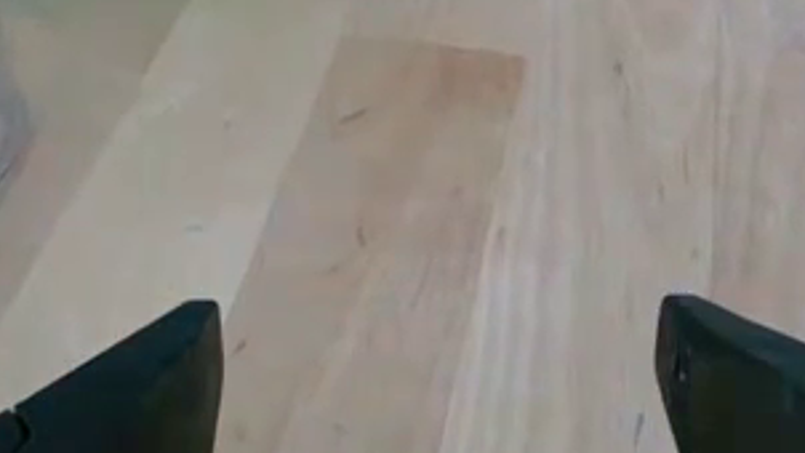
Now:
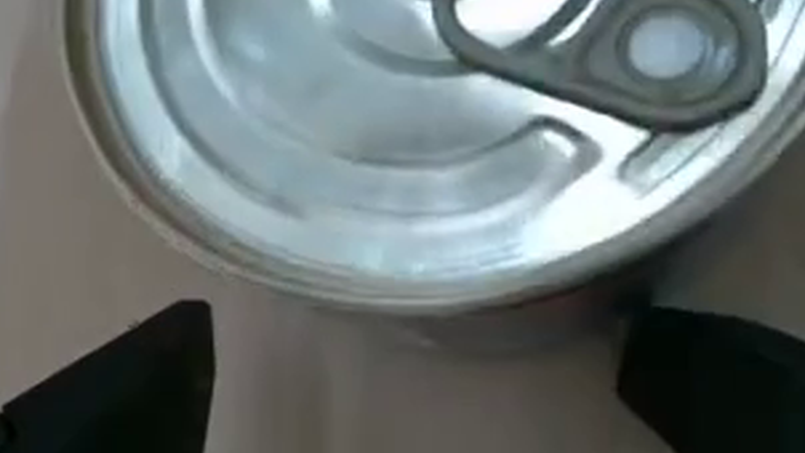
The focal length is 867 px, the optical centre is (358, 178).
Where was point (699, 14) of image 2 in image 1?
out of view
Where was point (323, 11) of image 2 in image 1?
out of view
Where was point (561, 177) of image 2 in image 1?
out of view
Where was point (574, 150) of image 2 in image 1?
out of view
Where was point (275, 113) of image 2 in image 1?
out of view
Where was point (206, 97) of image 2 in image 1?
out of view
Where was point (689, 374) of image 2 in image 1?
on the gripper
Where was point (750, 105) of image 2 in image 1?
out of view
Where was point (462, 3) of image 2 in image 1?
out of view
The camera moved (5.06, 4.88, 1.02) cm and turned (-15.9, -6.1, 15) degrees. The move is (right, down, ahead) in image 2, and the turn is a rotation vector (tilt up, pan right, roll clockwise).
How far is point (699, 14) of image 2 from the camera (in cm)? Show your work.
Same point in image 1: out of view, so can't triangulate
Estimated depth ≈ 8.7 cm
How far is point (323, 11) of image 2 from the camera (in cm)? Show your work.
Same point in image 1: out of view, so can't triangulate
Estimated depth ≈ 10.2 cm
